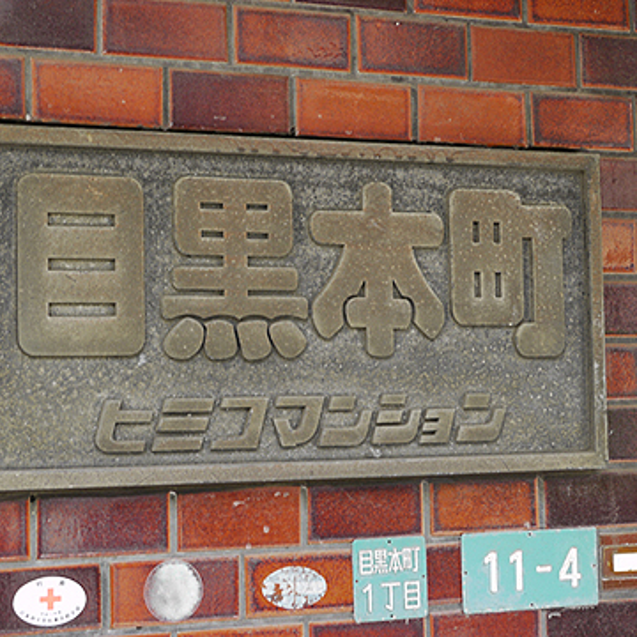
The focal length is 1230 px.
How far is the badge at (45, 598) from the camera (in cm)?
83.1
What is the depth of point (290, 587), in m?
0.884
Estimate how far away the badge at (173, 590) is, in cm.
85.7
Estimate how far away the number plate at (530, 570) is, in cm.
94.7
